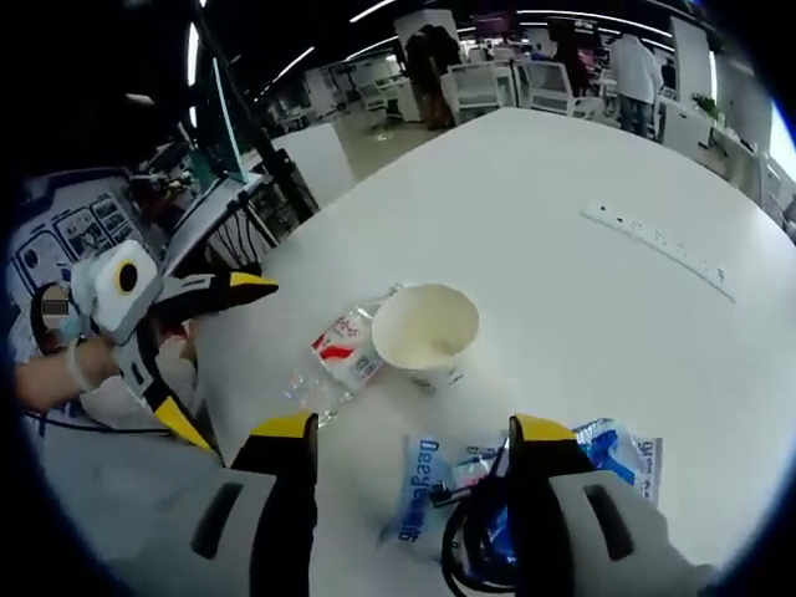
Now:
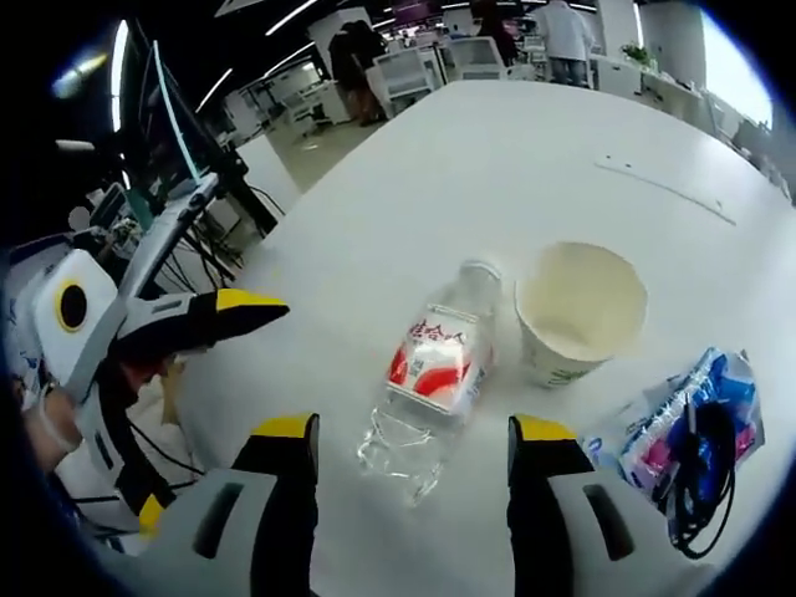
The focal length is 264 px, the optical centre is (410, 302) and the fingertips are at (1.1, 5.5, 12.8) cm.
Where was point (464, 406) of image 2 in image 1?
[350, 377]
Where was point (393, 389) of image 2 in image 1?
[313, 354]
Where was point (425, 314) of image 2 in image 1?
[348, 312]
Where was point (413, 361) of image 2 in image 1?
[326, 339]
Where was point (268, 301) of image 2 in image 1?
[266, 281]
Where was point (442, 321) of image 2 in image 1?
[353, 319]
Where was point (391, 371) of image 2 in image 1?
[315, 343]
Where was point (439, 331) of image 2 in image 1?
[347, 325]
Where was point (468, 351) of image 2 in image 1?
[356, 342]
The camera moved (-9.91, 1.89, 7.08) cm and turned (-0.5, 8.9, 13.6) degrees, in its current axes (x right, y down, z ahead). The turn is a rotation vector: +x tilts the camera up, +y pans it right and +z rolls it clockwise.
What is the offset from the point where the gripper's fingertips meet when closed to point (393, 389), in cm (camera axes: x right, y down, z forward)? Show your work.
In image 1: (313, 354)
Lens distortion: too large to triangulate
Depth by eye ≈ 13.6 cm
Right of the camera ≈ -0.9 cm
Down from the camera ≈ 4.7 cm
Offset = (right, down, depth) - fingertips = (-0.9, 4.7, 13.6) - (1.1, 5.5, 12.8) = (-2.0, -0.8, 0.8) cm
Between the fingers? maybe
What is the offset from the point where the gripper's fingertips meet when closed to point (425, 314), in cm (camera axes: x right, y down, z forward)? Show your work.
In image 1: (348, 312)
Lens distortion: small
With the camera's turn undone = (348, 312) rotated by (0.5, -8.9, -13.6) degrees = (307, 330)
Parallax in x = 307 - 425 = -118 px
Pixels from centre = 307 - 410 = -103 px
Depth = (focal length × move right - pixels from centre × move ahead) / parallax = (264 × (-9.91) - (-103) × 7.08) / (-118) = (-2616.24 - (-729.24)) / (-118) = -1887 / (-118) = 16.0 cm
Right of the camera = (x - centre x) × depth / focal length = (425 - 410) × 16.0 / 264 = 0.9 cm
Down from the camera = (y - centre y) × depth / focal length = (314 - 302) × 16.0 / 264 = 0.7 cm
Offset = (right, down, depth) - fingertips = (0.9, 0.7, 16.0) - (1.1, 5.5, 12.8) = (-0.2, -4.8, 3.2) cm
Between the fingers? no
